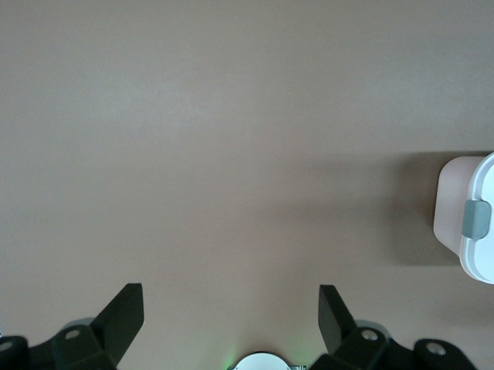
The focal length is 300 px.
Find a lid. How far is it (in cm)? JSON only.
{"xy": [477, 240], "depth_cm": 50.1}
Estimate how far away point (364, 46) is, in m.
0.591
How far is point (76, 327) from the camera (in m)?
0.107
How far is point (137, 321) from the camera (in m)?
0.146
